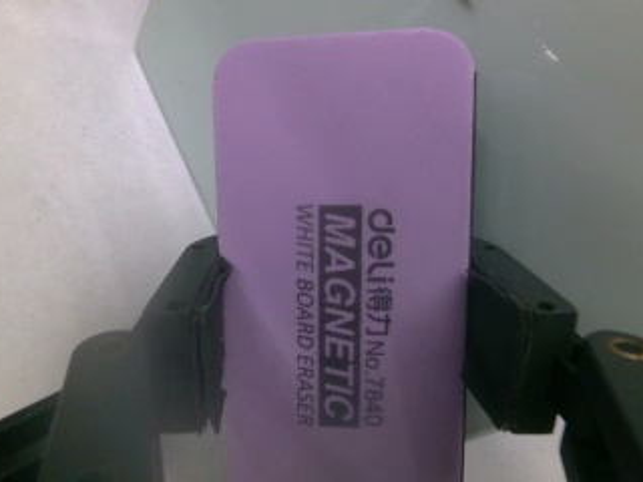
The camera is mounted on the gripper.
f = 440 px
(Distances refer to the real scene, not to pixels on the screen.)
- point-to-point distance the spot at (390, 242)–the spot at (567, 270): 4.9 centimetres
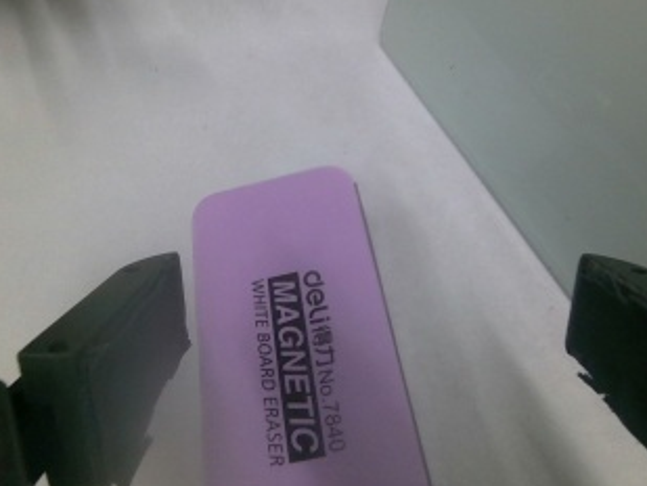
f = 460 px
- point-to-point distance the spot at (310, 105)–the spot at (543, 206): 10.0 centimetres
